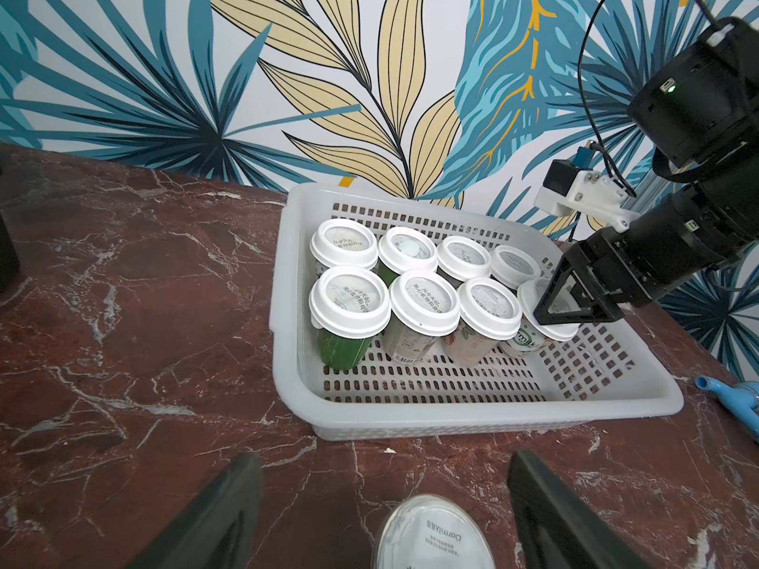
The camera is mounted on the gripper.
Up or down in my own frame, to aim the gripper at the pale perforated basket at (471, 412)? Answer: down
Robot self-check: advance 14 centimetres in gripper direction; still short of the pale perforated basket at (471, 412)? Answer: no
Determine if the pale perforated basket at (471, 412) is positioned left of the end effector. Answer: no
